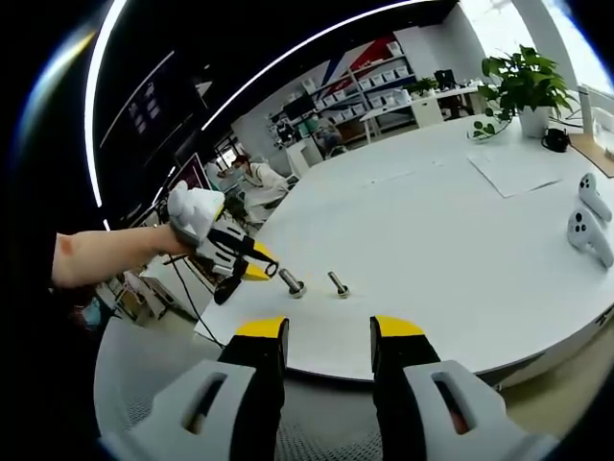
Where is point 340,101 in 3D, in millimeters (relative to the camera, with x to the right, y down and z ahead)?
(458, -3252, 4429)

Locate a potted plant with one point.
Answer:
(523,82)

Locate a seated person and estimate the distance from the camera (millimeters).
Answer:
(254, 175), 2458 millimeters

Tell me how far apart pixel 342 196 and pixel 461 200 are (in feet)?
1.345

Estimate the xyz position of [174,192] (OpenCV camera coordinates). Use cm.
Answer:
(-19.0, -4.7, 20.6)

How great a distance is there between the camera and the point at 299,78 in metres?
4.267

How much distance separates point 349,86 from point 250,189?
3755 mm

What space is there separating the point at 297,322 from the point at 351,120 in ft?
17.190

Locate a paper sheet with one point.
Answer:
(513, 172)

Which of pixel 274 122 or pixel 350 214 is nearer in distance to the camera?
pixel 350 214

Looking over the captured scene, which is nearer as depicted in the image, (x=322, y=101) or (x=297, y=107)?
(x=297, y=107)

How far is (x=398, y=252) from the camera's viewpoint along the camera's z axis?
36.5 centimetres

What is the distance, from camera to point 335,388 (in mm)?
218

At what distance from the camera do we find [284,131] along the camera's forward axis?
4.282 meters

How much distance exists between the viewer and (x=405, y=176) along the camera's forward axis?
1.949 feet

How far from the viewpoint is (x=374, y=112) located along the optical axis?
2.808 m

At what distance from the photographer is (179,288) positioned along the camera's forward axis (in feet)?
5.254

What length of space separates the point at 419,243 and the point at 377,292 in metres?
0.126

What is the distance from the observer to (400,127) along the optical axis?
13.738 ft

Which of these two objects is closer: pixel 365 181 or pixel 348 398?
pixel 348 398
